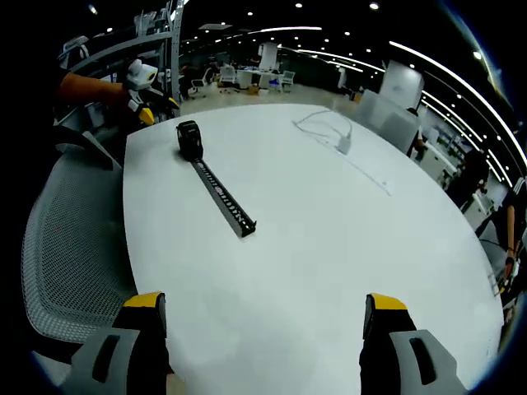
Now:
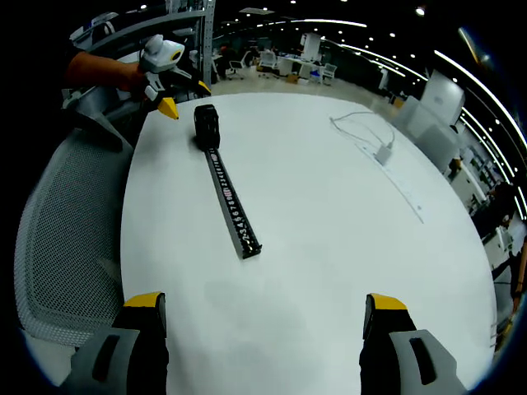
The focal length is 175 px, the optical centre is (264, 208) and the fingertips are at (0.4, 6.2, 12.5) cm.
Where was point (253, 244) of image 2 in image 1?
[249, 223]
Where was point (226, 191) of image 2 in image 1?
[218, 189]
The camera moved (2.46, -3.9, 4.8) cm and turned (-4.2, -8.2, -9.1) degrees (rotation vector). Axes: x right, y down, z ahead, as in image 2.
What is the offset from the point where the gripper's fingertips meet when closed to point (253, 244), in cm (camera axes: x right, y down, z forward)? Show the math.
In image 1: (249, 223)
Lens distortion: small
With the camera's turn undone = (249, 223) rotated by (4.2, 8.2, 9.1) degrees = (273, 210)
Parallax in y = 210 - 244 = -34 px
Pixels from centre = 210 - 208 = 2 px
Depth = (focal length · move down - pixels from centre · move ahead) / parallax = (175 · (-3.9) - 2 · 4.8) / (-34) = (-682.5 - 9.6) / (-34) = -692.1 / (-34) = 20.4 cm
Right of the camera = (x - centre x) · depth / focal length = (253 - 264) · 20.4 / 175 = -1.3 cm
Down from the camera = (y - centre y) · depth / focal length = (244 - 208) · 20.4 / 175 = 4.2 cm
Offset = (right, down, depth) - fingertips = (-1.3, 4.2, 20.4) - (0.4, 6.2, 12.5) = (-1.7, -2.0, 7.9) cm
Between the fingers? no
